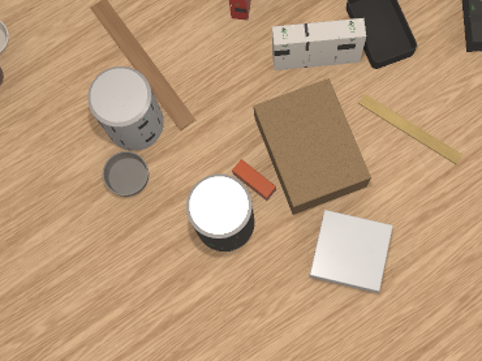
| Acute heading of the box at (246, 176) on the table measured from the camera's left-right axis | 40 degrees |
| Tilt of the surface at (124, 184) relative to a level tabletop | 0 degrees |
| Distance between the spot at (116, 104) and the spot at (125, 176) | 4.8 inches |
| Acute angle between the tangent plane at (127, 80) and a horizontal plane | 0 degrees |
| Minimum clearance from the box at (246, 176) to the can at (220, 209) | 0.7 inches |
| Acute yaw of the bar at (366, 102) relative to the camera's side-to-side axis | 34 degrees |
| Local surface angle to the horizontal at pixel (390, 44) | 0 degrees |
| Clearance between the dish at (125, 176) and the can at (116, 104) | 0.2 inches |
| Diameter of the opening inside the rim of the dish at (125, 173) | 2.1 inches |
